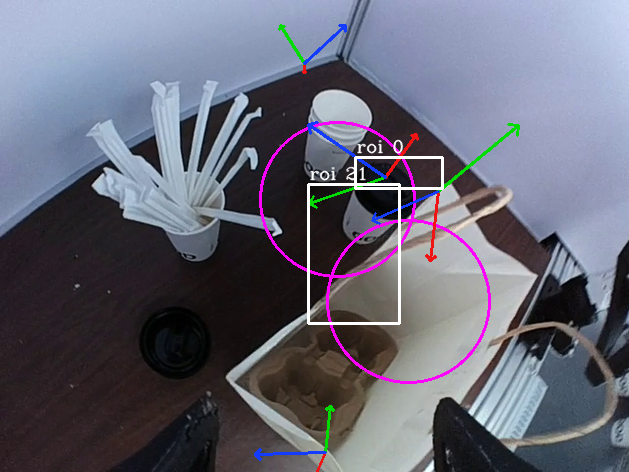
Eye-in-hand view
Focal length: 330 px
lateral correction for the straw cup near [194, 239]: left
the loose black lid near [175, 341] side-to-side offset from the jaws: 0.190 m to the left
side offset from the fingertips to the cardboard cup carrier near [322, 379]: 0.004 m to the left
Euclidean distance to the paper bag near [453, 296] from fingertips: 0.250 m
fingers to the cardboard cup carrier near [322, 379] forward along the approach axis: 0.188 m
